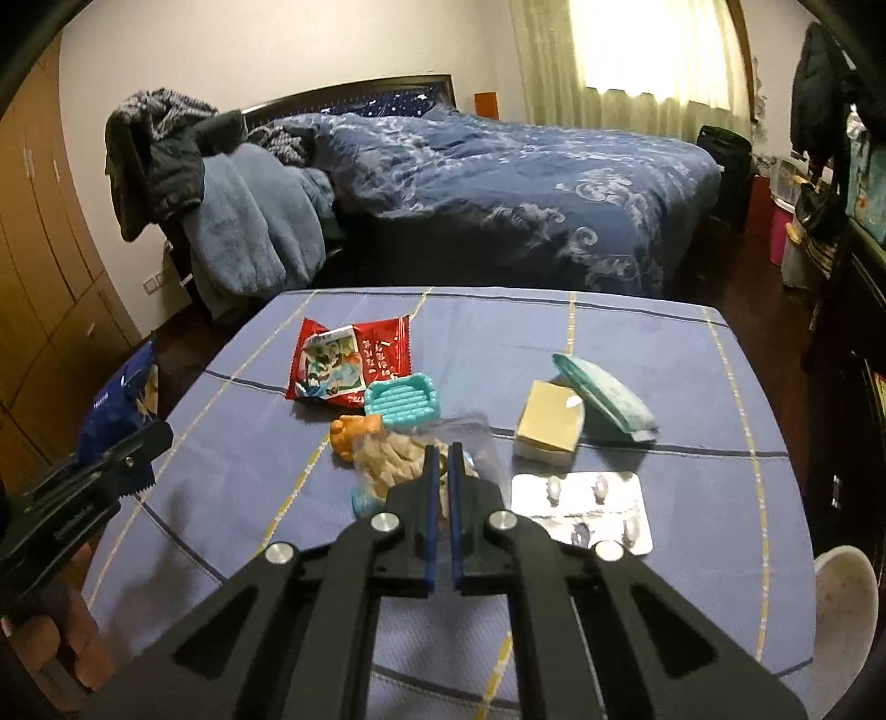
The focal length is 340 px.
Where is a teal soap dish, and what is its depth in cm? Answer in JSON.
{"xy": [402, 402], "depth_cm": 24.2}
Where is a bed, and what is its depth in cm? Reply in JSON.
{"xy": [499, 183], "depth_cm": 49.2}
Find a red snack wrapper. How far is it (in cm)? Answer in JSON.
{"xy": [344, 360], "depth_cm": 25.8}
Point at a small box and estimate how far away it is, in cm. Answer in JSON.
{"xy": [549, 424], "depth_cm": 19.6}
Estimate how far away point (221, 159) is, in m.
0.50
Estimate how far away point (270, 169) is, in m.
0.56
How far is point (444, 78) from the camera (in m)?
2.06
